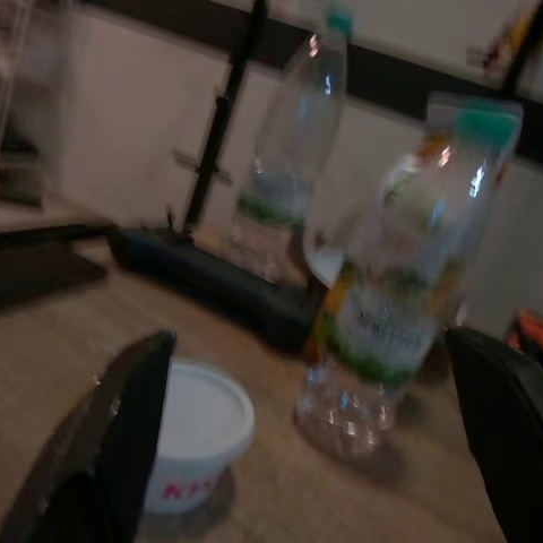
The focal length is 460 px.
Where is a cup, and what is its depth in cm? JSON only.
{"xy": [192, 436], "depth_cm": 20.4}
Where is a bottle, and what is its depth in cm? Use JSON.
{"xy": [403, 306], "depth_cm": 26.1}
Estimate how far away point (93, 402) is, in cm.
7.5
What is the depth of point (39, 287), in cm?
33.6
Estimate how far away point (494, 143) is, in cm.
24.3
